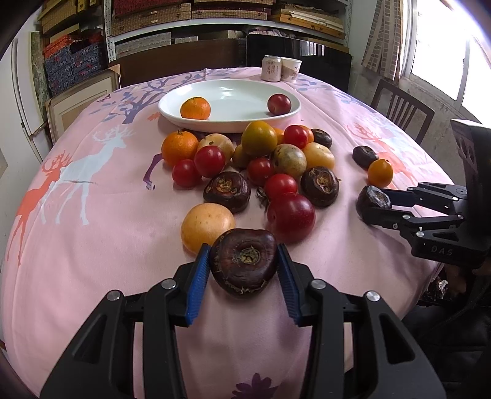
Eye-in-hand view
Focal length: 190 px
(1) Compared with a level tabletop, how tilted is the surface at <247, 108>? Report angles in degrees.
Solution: 4 degrees.
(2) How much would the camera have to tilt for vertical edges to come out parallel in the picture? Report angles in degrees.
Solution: 48 degrees.
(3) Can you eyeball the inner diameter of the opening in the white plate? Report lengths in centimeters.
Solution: 25 centimetres.
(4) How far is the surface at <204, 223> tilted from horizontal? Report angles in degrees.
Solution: 8 degrees.
